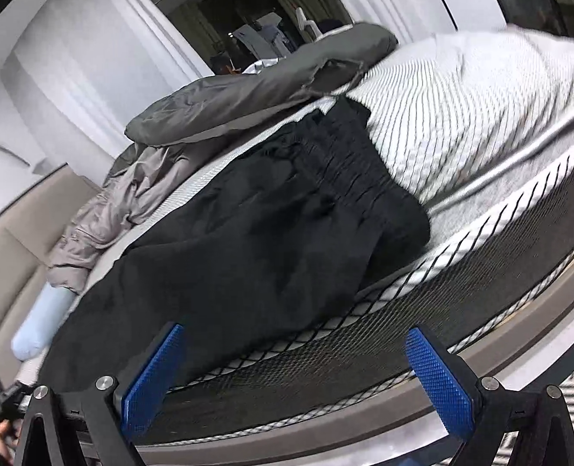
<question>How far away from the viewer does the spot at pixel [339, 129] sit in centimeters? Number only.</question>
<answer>22.7</answer>
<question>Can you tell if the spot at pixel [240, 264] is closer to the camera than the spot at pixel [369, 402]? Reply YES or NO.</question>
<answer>YES.</answer>
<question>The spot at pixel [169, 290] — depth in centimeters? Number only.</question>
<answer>18.9</answer>
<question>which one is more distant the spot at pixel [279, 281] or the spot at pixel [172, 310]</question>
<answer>spot at pixel [172, 310]</answer>
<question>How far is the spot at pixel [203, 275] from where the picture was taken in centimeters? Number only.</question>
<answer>17.5</answer>
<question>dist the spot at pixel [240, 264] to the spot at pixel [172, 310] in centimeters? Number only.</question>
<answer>7.3</answer>
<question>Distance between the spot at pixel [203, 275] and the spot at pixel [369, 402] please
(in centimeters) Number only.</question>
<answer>26.7</answer>
